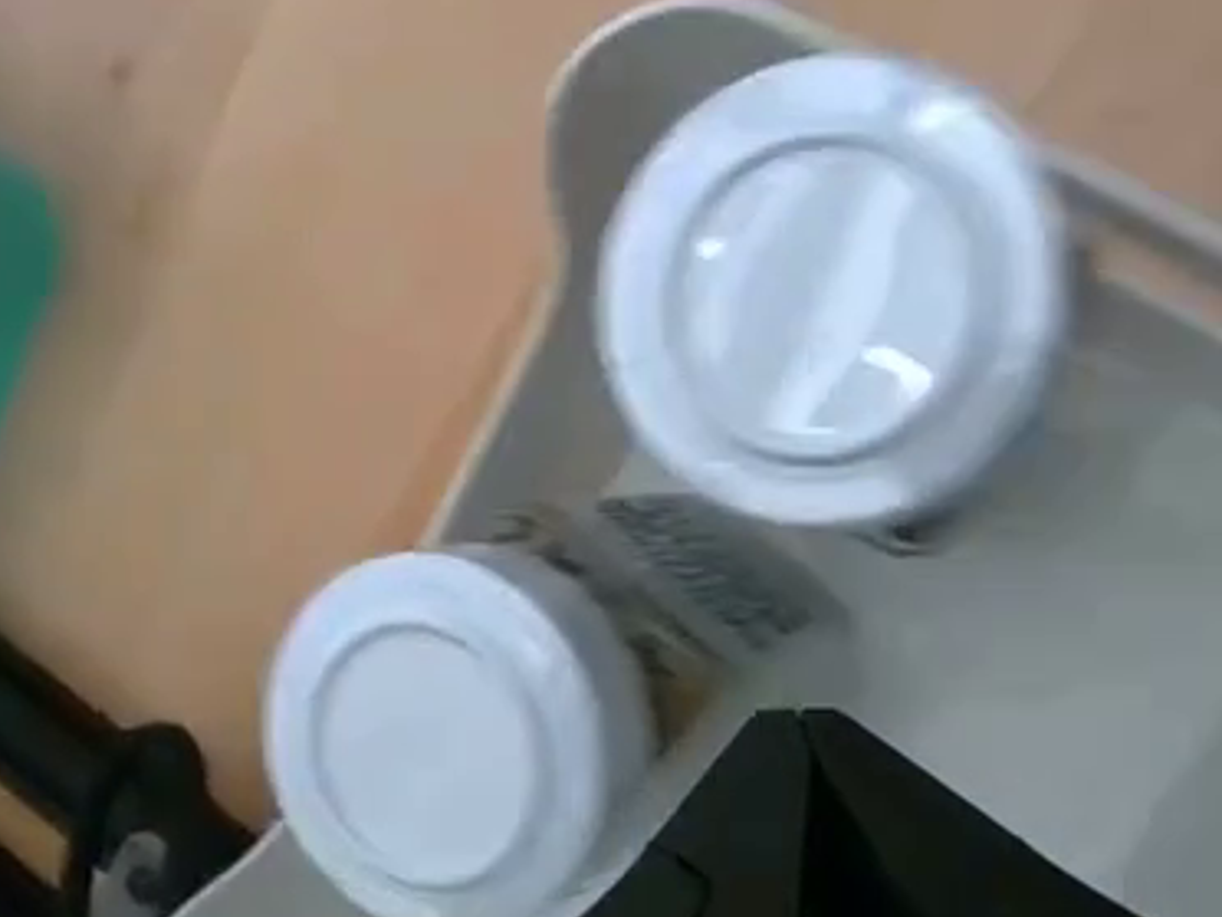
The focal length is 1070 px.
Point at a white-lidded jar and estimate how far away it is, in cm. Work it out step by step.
Position in the image: (832, 297)
Endpoints: (832, 57), (832, 524)
Size in pixels = 524 - 57 = 467 px
Real size: about 4.3 cm
Depth = focal length * real size / size in pixels = 1070 * 4.3 / 467 = 9.9 cm
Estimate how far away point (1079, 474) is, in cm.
20.0
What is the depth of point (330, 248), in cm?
24.5
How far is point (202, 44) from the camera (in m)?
0.248
